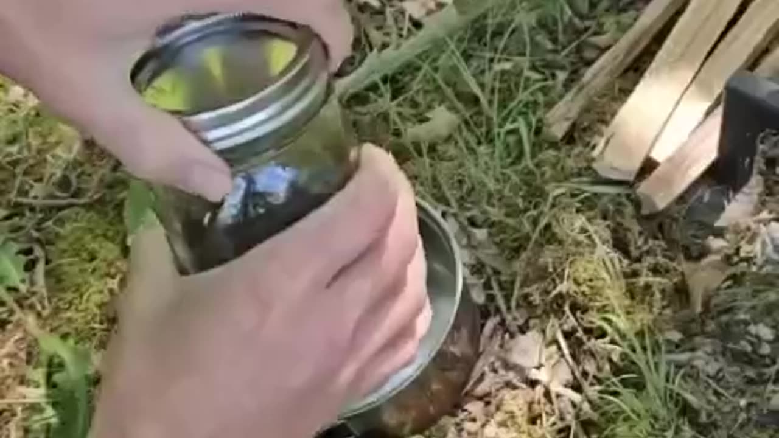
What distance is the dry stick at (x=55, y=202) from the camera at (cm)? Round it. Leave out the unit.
148

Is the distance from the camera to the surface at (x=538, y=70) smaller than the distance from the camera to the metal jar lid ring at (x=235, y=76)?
no

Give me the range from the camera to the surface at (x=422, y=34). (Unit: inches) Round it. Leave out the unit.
59

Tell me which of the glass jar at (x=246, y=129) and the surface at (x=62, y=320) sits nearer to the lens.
glass jar at (x=246, y=129)

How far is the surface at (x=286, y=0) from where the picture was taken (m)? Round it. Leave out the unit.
1.03

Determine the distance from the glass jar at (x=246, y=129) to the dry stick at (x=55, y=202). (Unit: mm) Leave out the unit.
467

